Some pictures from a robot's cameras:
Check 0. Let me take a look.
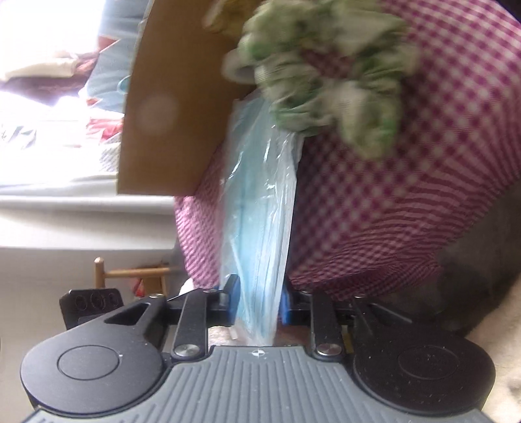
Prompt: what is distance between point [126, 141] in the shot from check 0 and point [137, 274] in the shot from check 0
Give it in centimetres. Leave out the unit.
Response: 65.5

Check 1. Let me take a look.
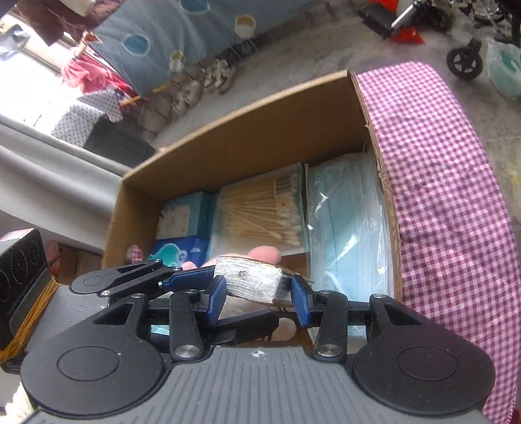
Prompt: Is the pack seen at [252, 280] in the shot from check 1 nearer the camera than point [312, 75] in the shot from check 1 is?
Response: yes

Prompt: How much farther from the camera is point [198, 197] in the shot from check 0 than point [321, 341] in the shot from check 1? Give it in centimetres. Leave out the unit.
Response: 26.3

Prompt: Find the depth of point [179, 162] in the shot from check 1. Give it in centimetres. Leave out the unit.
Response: 29.1

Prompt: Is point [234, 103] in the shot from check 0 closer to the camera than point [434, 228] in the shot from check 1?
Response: no

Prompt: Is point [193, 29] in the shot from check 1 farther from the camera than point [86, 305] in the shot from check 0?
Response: yes

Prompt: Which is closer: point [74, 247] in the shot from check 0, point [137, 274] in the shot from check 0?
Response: point [137, 274] in the shot from check 0

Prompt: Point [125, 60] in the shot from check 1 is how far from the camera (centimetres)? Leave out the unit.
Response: 126.6

